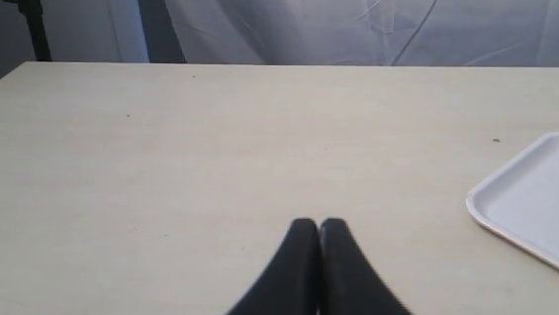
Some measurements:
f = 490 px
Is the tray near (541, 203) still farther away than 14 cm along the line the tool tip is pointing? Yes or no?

yes

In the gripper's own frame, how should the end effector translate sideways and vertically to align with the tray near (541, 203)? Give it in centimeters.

right 19.2 cm and down 14.1 cm

